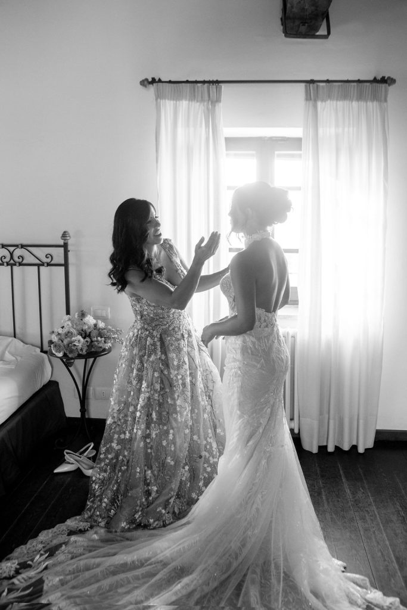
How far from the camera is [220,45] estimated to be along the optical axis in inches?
139

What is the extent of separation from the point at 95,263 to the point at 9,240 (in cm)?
69

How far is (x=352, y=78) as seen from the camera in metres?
3.52

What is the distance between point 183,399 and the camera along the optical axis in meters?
2.73

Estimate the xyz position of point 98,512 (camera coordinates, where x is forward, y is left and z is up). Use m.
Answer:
(2.64, 0.55, -1.08)

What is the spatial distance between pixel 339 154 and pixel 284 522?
2431 millimetres

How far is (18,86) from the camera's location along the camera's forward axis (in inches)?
147

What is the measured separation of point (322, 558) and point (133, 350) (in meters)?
1.40

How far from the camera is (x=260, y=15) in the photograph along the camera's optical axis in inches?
138

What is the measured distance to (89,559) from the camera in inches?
88.6

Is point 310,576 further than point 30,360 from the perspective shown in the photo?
No

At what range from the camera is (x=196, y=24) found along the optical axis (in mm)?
3543

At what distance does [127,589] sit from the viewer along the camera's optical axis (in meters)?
2.06

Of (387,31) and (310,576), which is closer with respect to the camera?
(310,576)

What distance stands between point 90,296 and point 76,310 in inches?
6.2

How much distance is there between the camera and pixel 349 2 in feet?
11.3

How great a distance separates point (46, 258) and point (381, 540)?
9.61 feet

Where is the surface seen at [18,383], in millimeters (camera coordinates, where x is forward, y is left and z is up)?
(3379, 1236, -527)

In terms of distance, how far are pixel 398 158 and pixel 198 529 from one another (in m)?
2.80

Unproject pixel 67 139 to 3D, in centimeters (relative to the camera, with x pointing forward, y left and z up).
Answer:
(374, 100, 123)

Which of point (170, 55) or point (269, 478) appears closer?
point (269, 478)
